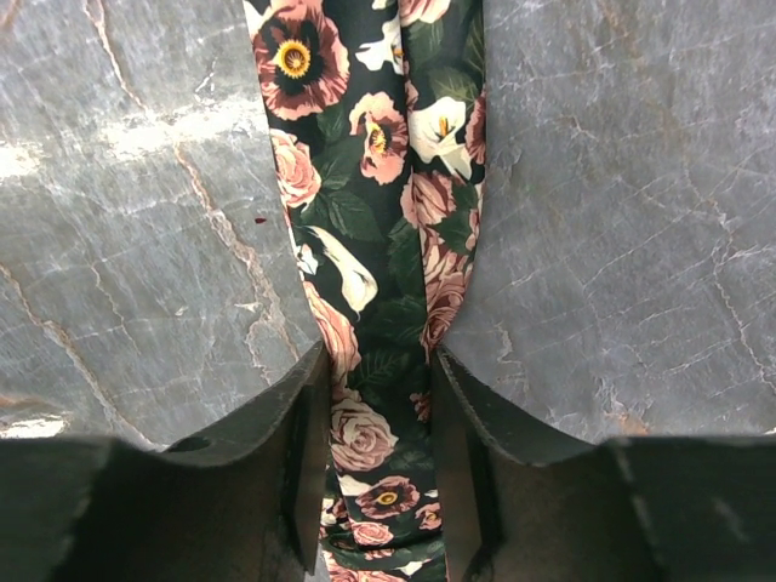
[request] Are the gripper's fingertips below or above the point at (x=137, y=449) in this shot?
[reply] Above.
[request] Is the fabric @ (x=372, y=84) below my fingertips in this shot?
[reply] No.
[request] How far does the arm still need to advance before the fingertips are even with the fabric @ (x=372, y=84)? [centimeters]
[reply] 2.1 centimeters.
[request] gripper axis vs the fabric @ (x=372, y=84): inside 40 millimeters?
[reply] No.
